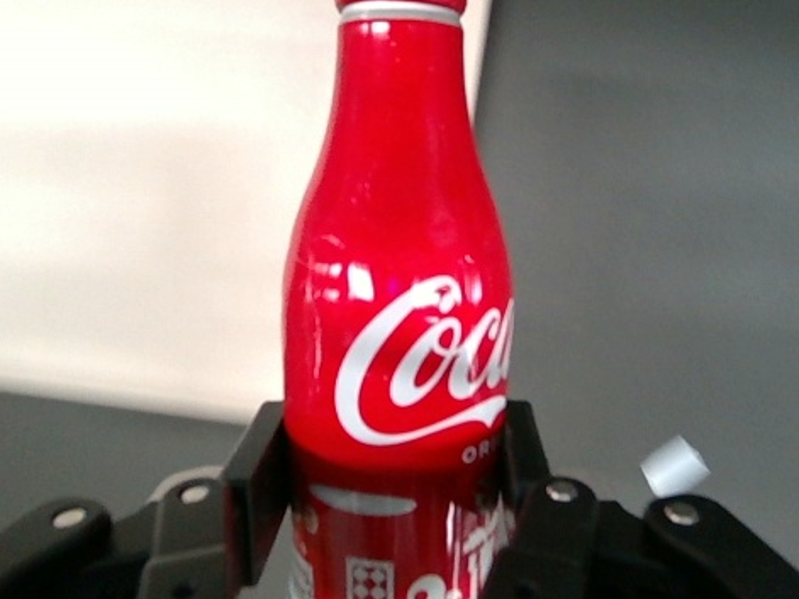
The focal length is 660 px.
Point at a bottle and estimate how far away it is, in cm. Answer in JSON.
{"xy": [396, 268], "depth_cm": 12.2}
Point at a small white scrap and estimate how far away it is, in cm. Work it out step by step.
Position in the image: (672, 465)
Opposite edges: (650, 487), (698, 452)
Span in pixels = √((698 − 650)² + (487 − 452)²) = 59 px
Actual span ≈ 3.0 cm
Distance from the camera = focal length × actual span / span in pixels = 660 × 3.0 / 59 = 33.6 cm
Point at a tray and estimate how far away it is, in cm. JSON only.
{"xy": [117, 124], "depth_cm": 30.5}
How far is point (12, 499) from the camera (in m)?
0.336
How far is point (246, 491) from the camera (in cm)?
11.4
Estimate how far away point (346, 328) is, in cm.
12.3
